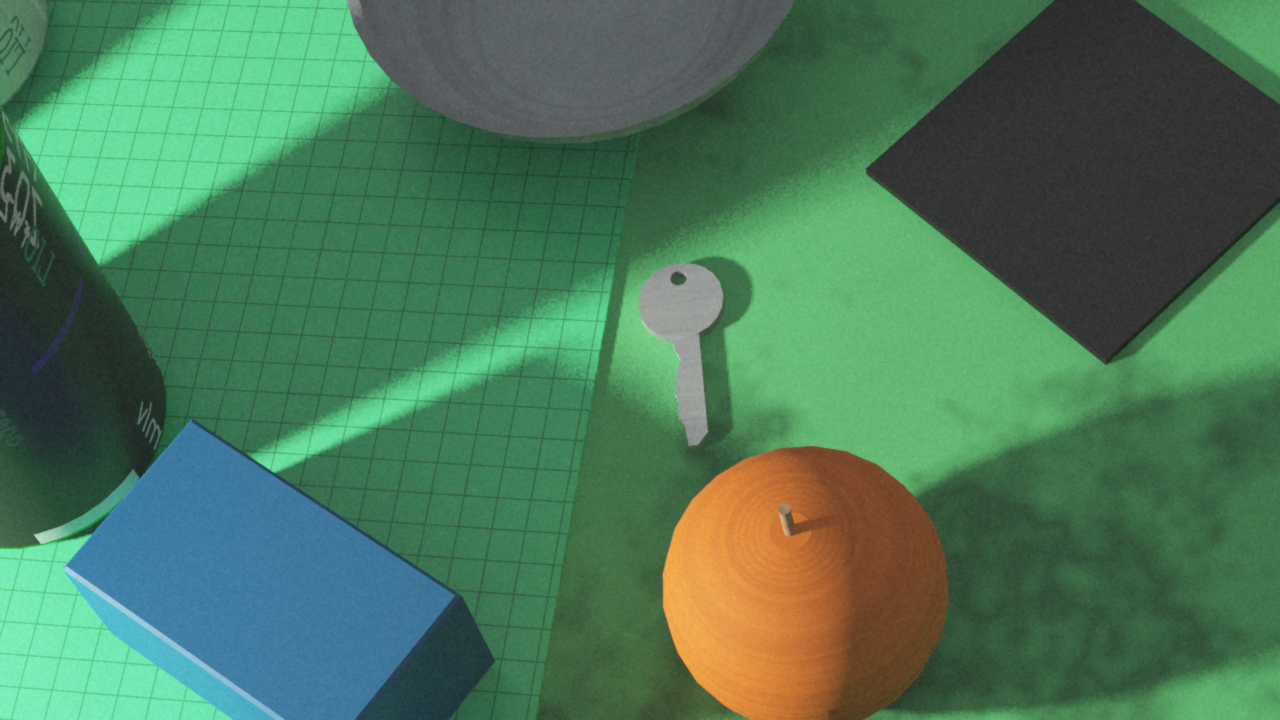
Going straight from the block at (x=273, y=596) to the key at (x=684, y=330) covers 12 cm.
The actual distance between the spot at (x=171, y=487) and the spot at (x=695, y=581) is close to 12 cm.
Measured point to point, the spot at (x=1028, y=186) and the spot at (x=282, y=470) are 19 cm apart.
